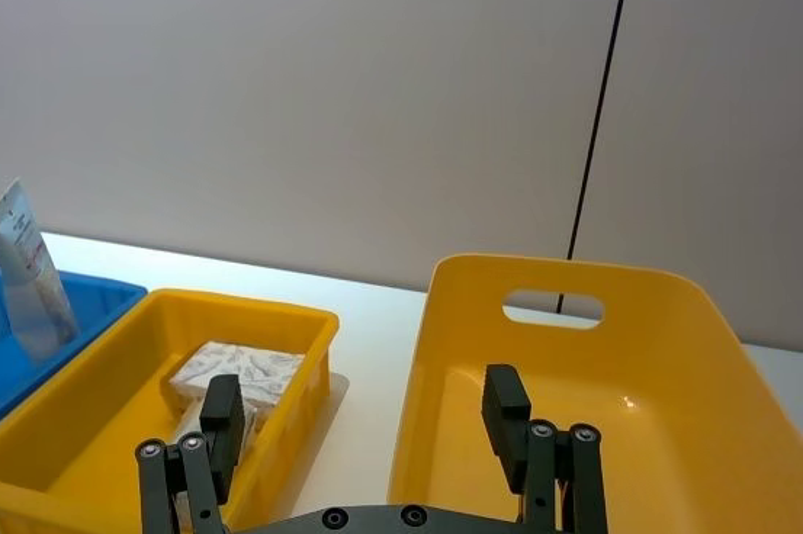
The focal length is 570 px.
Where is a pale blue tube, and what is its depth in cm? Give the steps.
Position in the image: (28, 267)
Endpoints: (1, 281), (52, 263)
Apparent span = sqrt((52 - 1)^2 + (281 - 263)^2) = 54 px
Actual span ≈ 4.0 cm
Depth = focal length * actual span / apparent span = 570 * 4.0 / 54 = 42.2 cm
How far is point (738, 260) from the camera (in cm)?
49.0
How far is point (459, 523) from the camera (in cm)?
11.7
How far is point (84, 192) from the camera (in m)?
0.72
